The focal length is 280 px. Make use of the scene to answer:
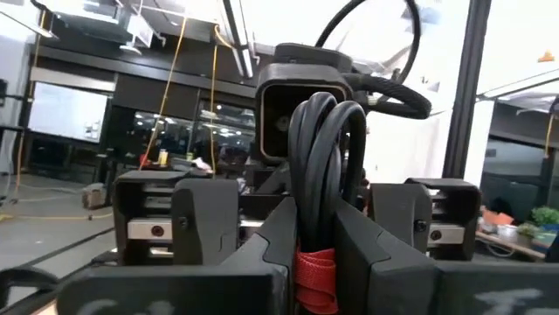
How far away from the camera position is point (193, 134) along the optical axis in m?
4.729

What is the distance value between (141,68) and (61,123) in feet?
5.286

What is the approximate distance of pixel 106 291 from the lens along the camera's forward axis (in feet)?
0.118

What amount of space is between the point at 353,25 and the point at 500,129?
3.309 meters

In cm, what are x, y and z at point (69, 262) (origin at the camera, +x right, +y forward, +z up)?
(-183.8, 241.2, -87.8)

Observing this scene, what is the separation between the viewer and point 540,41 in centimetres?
243.0

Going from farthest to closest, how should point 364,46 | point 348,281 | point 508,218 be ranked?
point 364,46 > point 508,218 > point 348,281

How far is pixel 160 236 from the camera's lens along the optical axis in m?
0.132

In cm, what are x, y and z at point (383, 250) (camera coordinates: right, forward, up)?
(2.3, 6.4, -2.1)

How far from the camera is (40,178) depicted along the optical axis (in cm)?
474.5

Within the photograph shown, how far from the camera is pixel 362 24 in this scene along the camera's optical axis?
11.497ft

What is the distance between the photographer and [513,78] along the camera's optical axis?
9.210 feet

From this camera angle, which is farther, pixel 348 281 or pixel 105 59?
pixel 105 59

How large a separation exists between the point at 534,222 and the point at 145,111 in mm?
5505

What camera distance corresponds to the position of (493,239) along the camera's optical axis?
306.7cm

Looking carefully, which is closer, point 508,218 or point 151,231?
point 151,231

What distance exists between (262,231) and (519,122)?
6303mm
